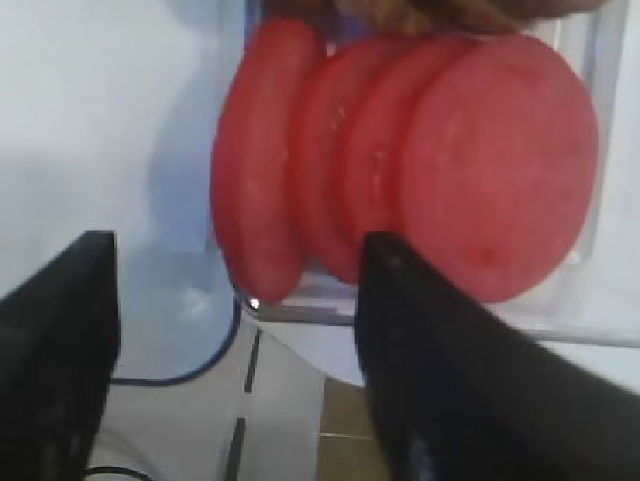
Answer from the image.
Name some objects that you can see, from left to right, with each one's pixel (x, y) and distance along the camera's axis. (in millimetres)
red tomato slice: [264, 254], 186 mm
red tomato slice: [324, 105], 197 mm
red tomato slice: [365, 177], 200 mm
red tomato slice: [498, 175], 214 mm

